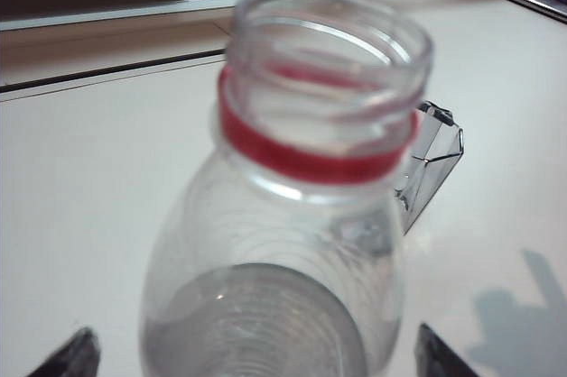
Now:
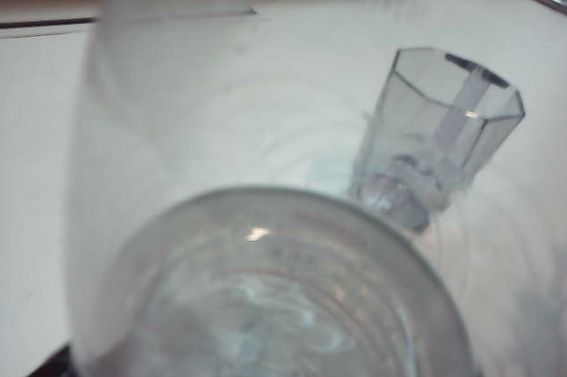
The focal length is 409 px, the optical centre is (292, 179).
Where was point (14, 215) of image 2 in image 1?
[57, 256]
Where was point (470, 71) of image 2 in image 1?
[425, 112]
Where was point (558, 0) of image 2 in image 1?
[541, 3]
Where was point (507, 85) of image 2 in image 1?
[453, 124]
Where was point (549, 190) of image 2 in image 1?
[513, 201]
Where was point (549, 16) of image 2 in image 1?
[532, 20]
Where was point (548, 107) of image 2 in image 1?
[520, 118]
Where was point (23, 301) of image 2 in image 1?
[71, 327]
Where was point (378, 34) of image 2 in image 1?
[362, 58]
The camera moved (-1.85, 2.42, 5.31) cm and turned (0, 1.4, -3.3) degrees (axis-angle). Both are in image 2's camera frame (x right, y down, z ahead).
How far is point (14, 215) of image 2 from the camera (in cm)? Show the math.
Match in image 1: (57, 256)
Lens distortion: small
With the camera's turn undone = (57, 256) rotated by (0, -1.4, 3.3) degrees = (39, 243)
Parallax in y = 243 - 215 = 28 px
Pixels from centre = 243 - 179 = 64 px
Depth = (focal length × move down - pixels from centre × move ahead) / parallax = (409 × 2.42 - 64 × 5.31) / 28 = (989.78 - 339.84) / 28 = 649.94 / 28 = 23.2 cm
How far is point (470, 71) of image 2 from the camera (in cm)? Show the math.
Match in image 1: (425, 112)
Lens distortion: small
With the camera's turn undone = (425, 112) rotated by (0, -1.4, 3.3) degrees = (418, 120)
Parallax in x = 418 - 470 = -52 px
Pixels from centre = 418 - 292 = 126 px
Depth = (focal length × move right - pixels from centre × move ahead) / parallax = (409 × (-1.85) - 126 × 5.31) / (-52) = (-756.65 - 669.06) / (-52) = -1425.71 / (-52) = 27.4 cm
